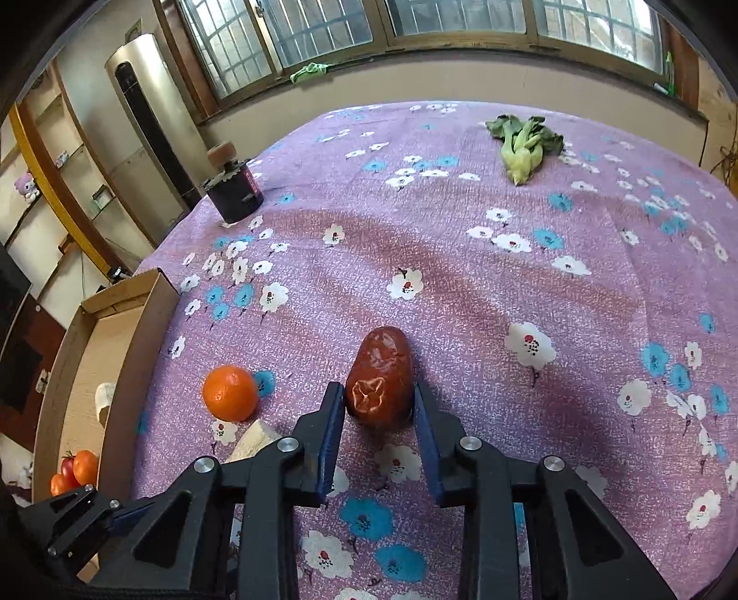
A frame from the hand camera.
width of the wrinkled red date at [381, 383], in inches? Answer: 1.1 inches.
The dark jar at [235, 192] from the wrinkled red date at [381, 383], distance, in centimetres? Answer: 27.6 centimetres.
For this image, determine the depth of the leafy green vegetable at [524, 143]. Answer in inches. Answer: 8.4 inches.
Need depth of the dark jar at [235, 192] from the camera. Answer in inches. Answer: 10.4 inches.
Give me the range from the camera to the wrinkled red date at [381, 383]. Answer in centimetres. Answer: 10.9 centimetres.
